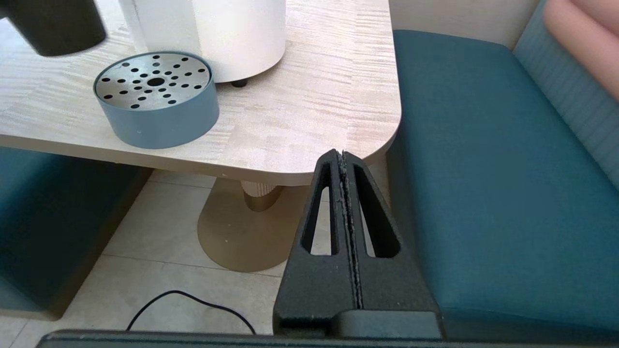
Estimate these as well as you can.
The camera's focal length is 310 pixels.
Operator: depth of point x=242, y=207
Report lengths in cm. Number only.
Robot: 116.8
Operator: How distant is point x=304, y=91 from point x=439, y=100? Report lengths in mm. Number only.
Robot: 625
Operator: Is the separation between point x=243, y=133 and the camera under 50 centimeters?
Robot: yes
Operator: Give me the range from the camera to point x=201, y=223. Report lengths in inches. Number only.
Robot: 43.0
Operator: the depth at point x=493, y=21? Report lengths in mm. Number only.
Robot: 1296
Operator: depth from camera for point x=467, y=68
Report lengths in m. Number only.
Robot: 1.021
